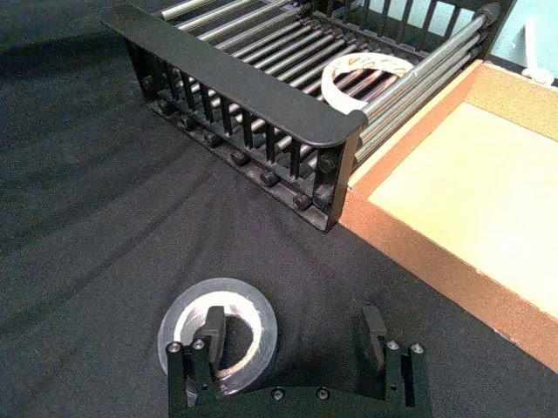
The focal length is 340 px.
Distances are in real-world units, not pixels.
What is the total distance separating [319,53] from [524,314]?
0.295m

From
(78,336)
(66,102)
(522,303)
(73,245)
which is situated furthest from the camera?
(66,102)

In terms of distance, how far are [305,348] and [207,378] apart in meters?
0.064

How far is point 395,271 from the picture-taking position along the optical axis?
8.48 inches

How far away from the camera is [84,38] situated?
0.408 meters

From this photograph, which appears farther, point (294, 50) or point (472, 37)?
point (294, 50)

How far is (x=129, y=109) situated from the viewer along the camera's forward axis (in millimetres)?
321

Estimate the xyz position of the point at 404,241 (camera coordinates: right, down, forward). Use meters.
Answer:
(0.073, 0.016, 0.201)

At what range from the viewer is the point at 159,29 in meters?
0.233

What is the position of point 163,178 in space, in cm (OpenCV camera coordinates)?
(-9.1, -2.8, 26.7)

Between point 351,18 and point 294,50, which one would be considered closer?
point 294,50

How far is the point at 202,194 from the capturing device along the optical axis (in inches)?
10.08

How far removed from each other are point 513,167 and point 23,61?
499 mm

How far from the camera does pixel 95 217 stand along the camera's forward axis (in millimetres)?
244

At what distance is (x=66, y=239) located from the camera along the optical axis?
0.763 feet

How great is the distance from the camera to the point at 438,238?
9.02 inches

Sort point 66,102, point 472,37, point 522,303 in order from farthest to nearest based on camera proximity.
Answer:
point 66,102, point 472,37, point 522,303

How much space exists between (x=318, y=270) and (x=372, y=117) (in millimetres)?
98

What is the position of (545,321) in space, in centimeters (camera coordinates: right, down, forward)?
(12.8, 5.2, 16.4)

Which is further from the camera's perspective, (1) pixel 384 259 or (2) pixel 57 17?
(2) pixel 57 17

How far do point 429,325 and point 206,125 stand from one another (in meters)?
0.215

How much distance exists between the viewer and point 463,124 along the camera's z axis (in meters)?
0.300

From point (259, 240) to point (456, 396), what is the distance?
14.0 centimetres
